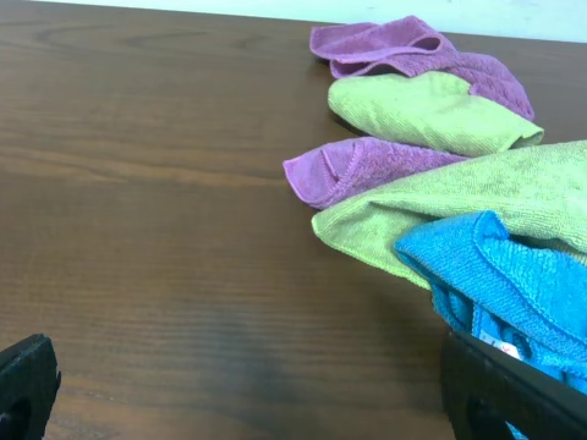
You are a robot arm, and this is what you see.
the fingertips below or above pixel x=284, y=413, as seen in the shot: above
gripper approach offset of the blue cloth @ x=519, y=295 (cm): 9.1
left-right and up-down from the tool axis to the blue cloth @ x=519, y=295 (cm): 13.6 to the right, then 4.4 down
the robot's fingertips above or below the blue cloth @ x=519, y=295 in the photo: below
